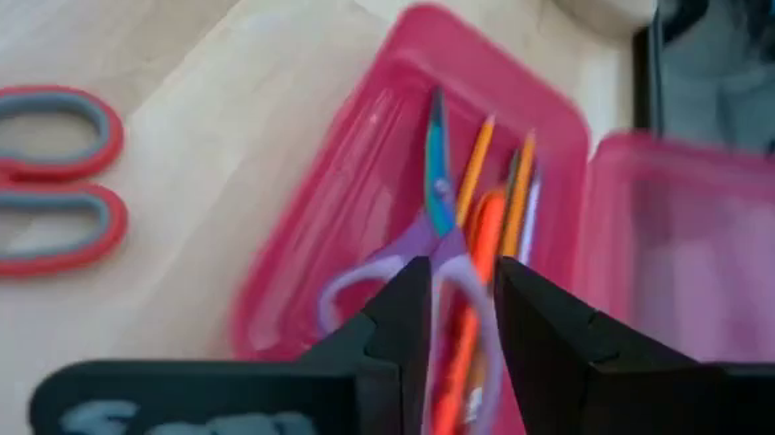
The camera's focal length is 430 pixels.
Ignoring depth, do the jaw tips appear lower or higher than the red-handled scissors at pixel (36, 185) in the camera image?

lower

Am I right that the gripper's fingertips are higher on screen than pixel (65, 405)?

yes

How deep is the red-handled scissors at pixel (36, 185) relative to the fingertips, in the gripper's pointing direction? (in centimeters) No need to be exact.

4 centimeters

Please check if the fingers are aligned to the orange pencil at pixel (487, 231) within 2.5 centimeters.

no

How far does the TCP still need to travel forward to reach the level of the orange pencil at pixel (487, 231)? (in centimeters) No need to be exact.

11 centimeters

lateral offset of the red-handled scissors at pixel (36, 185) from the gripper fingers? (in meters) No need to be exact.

0.14 meters left

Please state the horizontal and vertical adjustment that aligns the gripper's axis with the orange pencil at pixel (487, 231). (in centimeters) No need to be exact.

3 centimeters right and 4 centimeters down

